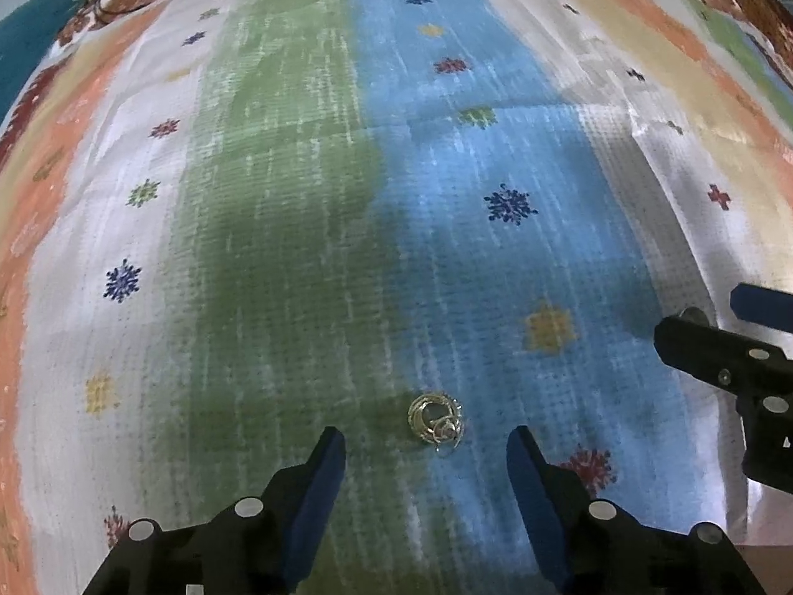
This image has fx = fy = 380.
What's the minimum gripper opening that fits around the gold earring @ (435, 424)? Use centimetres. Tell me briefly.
Probably around 2.0 centimeters.
